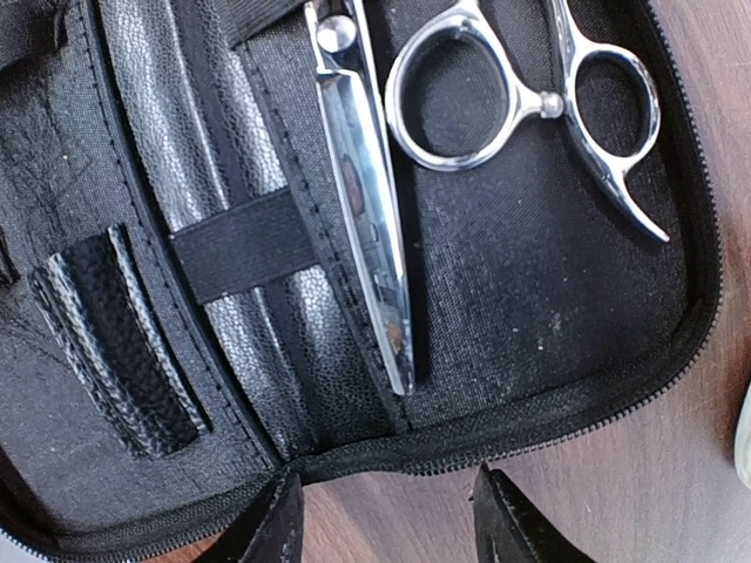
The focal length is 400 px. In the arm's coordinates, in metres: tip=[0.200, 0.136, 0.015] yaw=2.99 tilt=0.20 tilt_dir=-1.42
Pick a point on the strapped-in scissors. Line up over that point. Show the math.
Strapped-in scissors: pixel (462, 20)
Spot straight below the gripper: (390, 465)
Error right in the image ≈ 0.016 m
Error up in the image ≈ 0.105 m
Image right, in the arm's axes = (cos(yaw), sin(yaw)) = (cos(2.99), sin(2.99)) = (-0.989, 0.151)
Image up, in the arm's axes = (-sin(yaw), cos(yaw)) = (-0.151, -0.989)
Move = error right × image right + error up × image up = 0.016 × (-0.989, 0.151) + 0.105 × (-0.151, -0.989) = (-0.032, -0.101) m
Goal = tip + move = (0.200, 0.136) + (-0.032, -0.101) = (0.168, 0.035) m
Length of the move = √((-0.032)² + (-0.101)²) = 0.106 m
Lined up to begin with (within 0.02 m)? 0.106 ≥ 0.02, so no
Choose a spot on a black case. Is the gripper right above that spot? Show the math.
Black case: pixel (157, 404)
Spot straight below the gripper: (390, 465)
Error right in the image ≈ -0.052 m
Error up in the image ≈ 0.028 m
Image right, in the arm's axes = (cos(yaw), sin(yaw)) = (cos(2.99), sin(2.99)) = (-0.989, 0.151)
Image up, in the arm's axes = (-sin(yaw), cos(yaw)) = (-0.151, -0.989)
Move = error right × image right + error up × image up = -0.052 × (-0.989, 0.151) + 0.028 × (-0.151, -0.989) = (0.047, -0.036) m
Goal = tip + move = (0.200, 0.136) + (0.047, -0.036) = (0.247, 0.100) m
Length of the move = √(0.047² + (-0.036)²) = 0.059 m
Lined up (within 0.02 m)? 0.059 ≥ 0.02, so no
